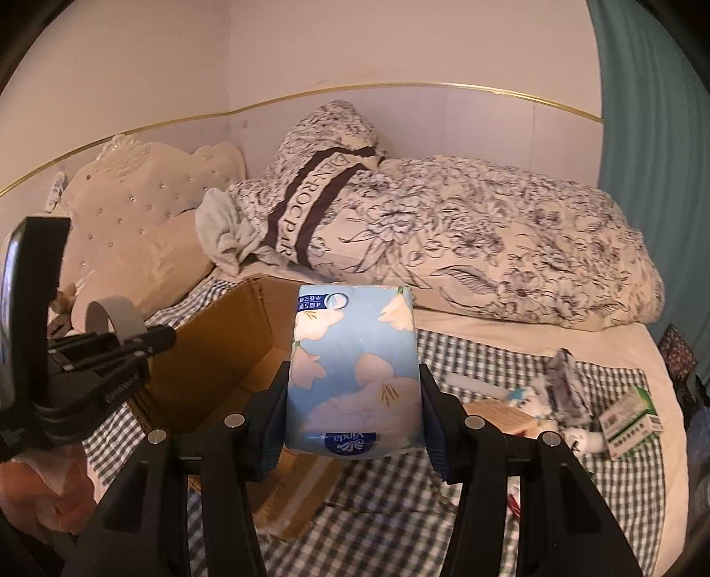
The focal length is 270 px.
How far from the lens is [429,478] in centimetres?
27.8

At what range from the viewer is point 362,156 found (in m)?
0.755

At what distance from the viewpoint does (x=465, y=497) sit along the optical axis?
0.155 feet

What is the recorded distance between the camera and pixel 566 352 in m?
0.321

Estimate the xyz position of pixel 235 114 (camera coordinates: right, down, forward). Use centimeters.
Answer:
(-78.8, -121.3, 138.2)

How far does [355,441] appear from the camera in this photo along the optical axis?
8.5 cm

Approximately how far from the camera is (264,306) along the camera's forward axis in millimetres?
434

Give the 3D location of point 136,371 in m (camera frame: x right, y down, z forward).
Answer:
(-0.126, 0.042, 0.117)

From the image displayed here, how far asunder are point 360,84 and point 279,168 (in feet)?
2.263

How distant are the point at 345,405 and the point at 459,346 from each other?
0.426 meters

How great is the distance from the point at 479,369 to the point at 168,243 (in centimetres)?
84.3

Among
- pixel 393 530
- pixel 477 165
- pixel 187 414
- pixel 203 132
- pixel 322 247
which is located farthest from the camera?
pixel 203 132

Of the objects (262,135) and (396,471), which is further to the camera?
(262,135)

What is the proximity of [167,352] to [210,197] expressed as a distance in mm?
657

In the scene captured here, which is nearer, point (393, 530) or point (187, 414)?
point (393, 530)

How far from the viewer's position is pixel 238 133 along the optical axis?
1463 millimetres

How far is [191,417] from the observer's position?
32.2 cm

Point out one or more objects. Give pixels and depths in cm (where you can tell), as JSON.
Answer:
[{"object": "green-and-white box", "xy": [630, 420]}, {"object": "blue tissue pack", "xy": [353, 369], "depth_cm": 10.0}]
